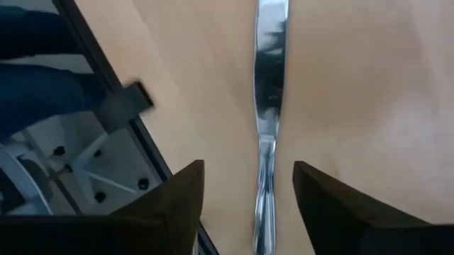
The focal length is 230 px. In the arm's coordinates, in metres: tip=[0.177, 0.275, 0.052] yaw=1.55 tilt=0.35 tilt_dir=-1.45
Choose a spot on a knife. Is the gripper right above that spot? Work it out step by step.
Knife: at (269, 106)
Where the gripper would land: (270, 127)
Offset right in the picture ≈ -0.001 m
Offset up in the picture ≈ 0.014 m
Picture right, in the arm's axes = (cos(yaw), sin(yaw)) = (cos(1.55), sin(1.55)) = (0.021, 1.000)
Picture up, in the arm's axes = (-sin(yaw), cos(yaw)) = (-1.000, 0.021)
Move = offset right × picture right + offset up × picture up = -0.001 × (0.021, 1.000) + 0.014 × (-1.000, 0.021) = (-0.014, -0.001) m
Goal = tip + move = (0.177, 0.275) + (-0.014, -0.001) = (0.163, 0.274) m
Length of the move = √((-0.014)² + (-0.001)²) = 0.014 m
Lined up (within 0.02 m)? 0.014 < 0.02, so yes
